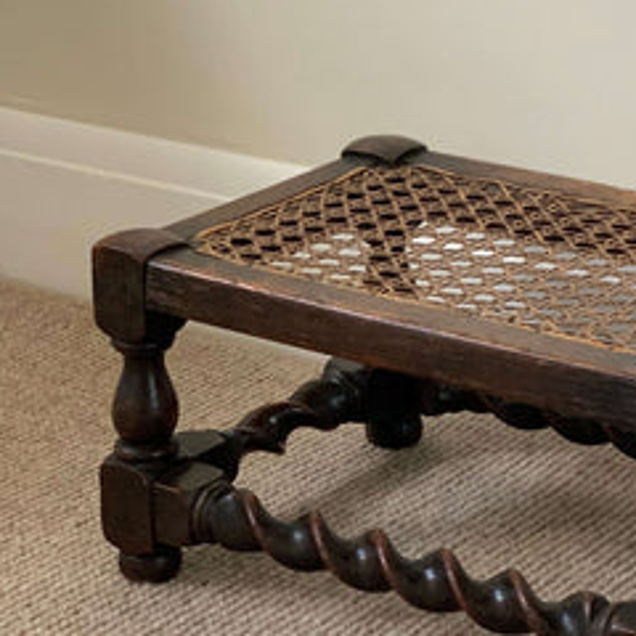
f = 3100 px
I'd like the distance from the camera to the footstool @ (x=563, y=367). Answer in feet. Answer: Approx. 5 ft.
